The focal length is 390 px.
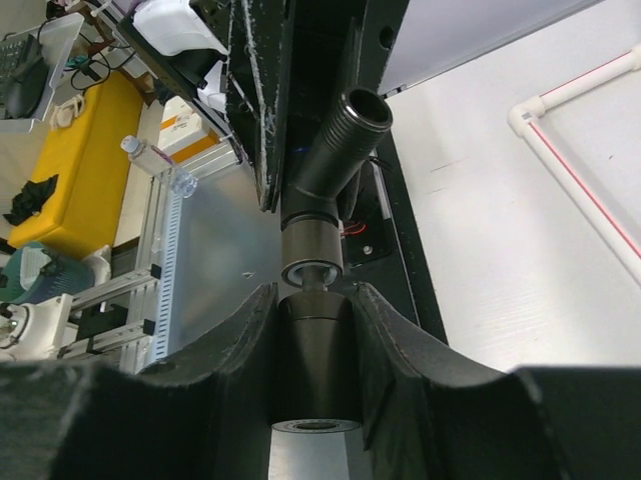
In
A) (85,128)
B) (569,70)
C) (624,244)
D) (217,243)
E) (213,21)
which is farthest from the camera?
(85,128)

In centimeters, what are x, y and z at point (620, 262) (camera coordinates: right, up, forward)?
(35.9, -2.1, 46.4)

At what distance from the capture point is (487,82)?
66.6 centimetres

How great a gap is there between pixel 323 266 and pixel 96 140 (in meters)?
2.688

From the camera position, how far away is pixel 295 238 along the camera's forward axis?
0.143 meters

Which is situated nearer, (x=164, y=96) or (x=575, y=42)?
(x=575, y=42)

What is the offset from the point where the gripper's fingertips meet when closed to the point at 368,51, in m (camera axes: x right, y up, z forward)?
(0.021, 0.101, 0.017)

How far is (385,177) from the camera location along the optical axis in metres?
0.679

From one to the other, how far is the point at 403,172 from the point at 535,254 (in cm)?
25.0

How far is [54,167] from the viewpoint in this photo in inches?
88.91

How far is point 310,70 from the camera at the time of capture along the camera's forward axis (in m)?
0.184

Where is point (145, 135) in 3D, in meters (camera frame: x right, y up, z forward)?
(-1.191, 0.741, 2.628)

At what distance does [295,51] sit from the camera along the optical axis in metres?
0.186

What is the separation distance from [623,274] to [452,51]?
50.6 centimetres

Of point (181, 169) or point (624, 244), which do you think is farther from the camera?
point (181, 169)

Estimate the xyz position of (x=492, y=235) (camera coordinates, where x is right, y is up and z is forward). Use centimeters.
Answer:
(24.1, 1.3, 54.9)

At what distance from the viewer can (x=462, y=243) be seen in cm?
56.3

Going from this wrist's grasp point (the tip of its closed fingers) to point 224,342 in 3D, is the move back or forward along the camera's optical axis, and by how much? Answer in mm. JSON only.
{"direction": "back", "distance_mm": 61}

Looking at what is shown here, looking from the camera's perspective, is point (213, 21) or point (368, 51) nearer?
point (368, 51)

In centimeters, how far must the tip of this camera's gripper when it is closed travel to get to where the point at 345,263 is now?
49.1

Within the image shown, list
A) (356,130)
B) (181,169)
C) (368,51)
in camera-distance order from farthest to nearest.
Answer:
1. (181,169)
2. (368,51)
3. (356,130)

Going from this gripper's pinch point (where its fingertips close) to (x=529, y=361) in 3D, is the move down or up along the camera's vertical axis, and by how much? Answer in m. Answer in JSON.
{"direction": "down", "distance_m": 0.121}

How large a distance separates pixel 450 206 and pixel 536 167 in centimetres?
13.1

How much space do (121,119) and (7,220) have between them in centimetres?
92.5

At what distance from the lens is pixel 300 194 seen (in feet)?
0.502

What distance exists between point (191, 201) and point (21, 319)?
1.405 ft

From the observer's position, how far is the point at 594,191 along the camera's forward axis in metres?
0.509
